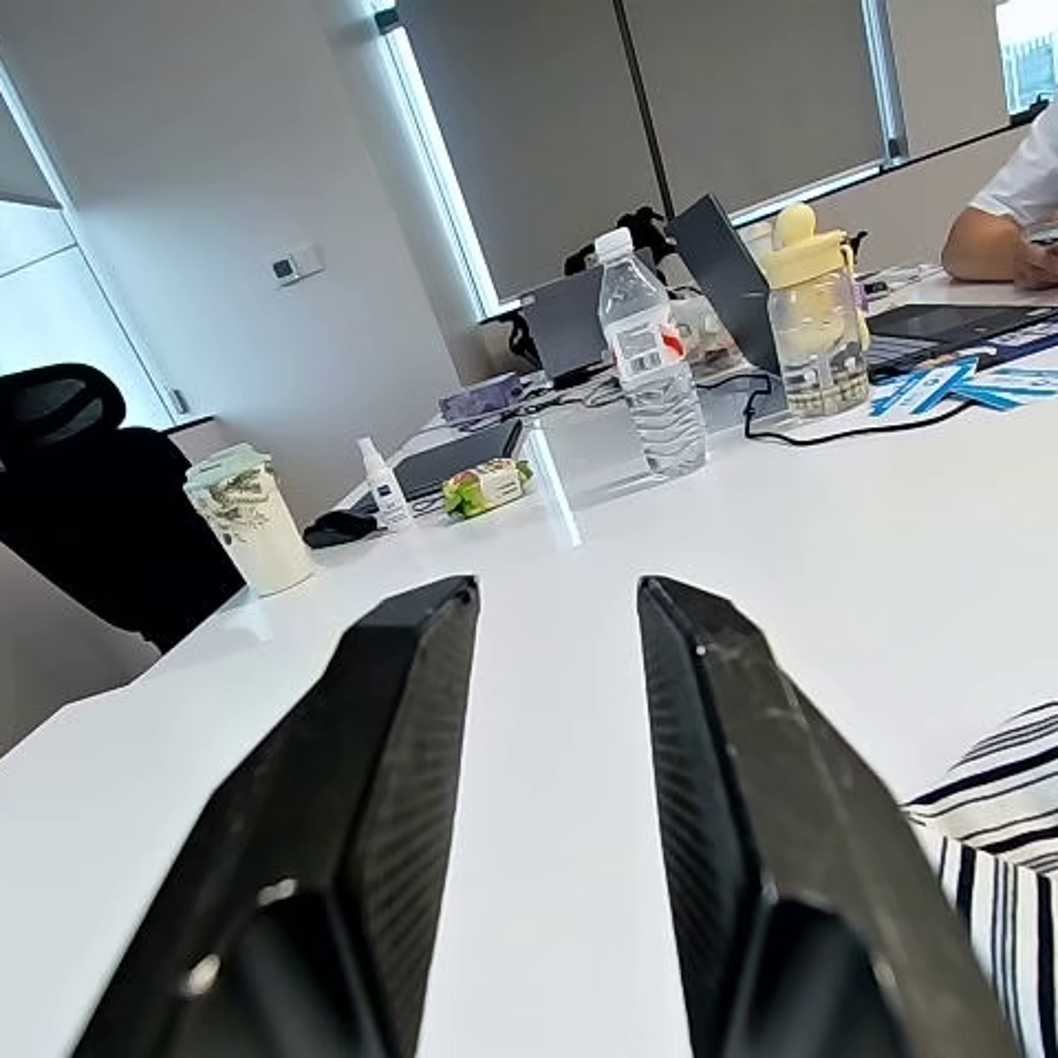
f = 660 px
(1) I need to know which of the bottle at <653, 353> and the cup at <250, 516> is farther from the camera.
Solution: the cup
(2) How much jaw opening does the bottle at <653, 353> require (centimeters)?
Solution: 5.6 cm
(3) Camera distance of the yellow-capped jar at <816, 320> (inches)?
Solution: 24.0 in
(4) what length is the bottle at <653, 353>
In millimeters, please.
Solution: 218 mm
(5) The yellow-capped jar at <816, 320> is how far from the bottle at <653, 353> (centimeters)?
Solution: 16.1 cm
